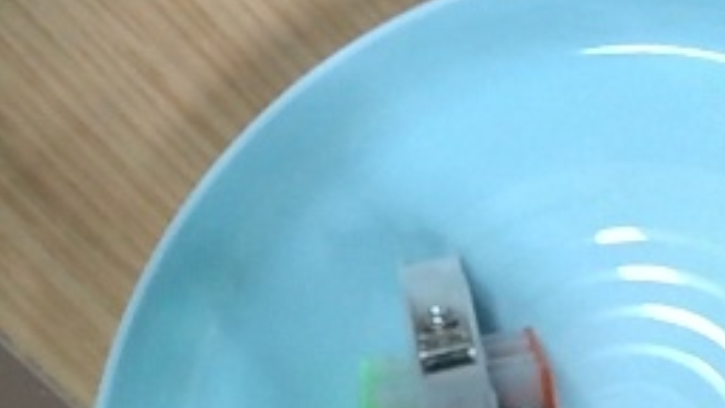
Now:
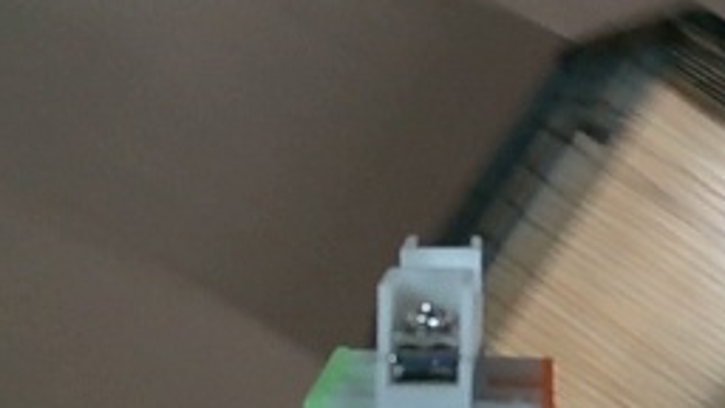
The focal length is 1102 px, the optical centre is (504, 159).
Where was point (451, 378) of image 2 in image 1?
moved
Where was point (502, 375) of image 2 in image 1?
on the gripper
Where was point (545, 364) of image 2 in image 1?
moved
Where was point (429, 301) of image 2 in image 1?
moved
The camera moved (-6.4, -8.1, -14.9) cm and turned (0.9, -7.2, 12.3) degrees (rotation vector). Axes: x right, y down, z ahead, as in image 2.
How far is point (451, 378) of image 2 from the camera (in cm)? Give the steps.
Match in image 1: it moved, so can't triangulate
Depth ≈ 12.8 cm
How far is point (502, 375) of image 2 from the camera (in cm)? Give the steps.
Match in image 1: it moves with the camera, so can't triangulate
Depth ≈ 14.1 cm
